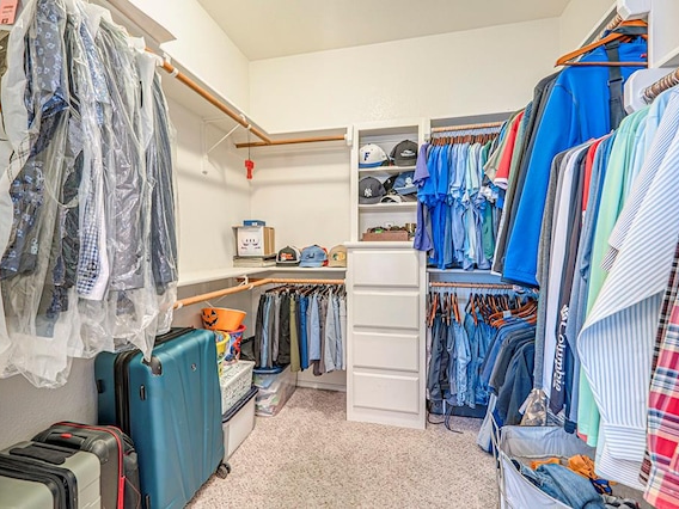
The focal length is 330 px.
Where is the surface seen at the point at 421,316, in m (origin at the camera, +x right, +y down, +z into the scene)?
(0.54, 0.41, 2.24)

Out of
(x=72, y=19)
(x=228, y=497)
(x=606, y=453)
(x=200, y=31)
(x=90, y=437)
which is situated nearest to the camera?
(x=606, y=453)

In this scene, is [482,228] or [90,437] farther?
[482,228]

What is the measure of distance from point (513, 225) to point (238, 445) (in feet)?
6.20

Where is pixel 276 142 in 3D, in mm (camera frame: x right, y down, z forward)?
(-492, -867, 2547)

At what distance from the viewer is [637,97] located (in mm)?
989

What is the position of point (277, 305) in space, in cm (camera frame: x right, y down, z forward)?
(-44, 36, 234)

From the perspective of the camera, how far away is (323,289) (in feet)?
8.33

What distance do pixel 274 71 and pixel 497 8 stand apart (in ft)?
5.54

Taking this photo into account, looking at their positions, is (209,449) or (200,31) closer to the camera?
(209,449)

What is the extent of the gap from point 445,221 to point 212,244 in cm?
163

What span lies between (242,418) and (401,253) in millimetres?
1441

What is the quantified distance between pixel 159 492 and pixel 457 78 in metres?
3.02

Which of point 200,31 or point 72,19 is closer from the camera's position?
point 72,19

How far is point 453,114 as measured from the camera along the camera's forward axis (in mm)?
2314

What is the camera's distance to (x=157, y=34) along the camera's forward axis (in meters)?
1.27

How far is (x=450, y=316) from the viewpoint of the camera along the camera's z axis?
2283mm

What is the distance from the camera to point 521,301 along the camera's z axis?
2269 millimetres

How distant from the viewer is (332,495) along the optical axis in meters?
1.61

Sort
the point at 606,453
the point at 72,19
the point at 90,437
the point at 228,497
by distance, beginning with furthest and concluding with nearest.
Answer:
1. the point at 228,497
2. the point at 90,437
3. the point at 72,19
4. the point at 606,453

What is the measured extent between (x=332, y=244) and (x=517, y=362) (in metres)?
1.61

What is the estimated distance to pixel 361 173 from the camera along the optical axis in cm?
256

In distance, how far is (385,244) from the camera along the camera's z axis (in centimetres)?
225
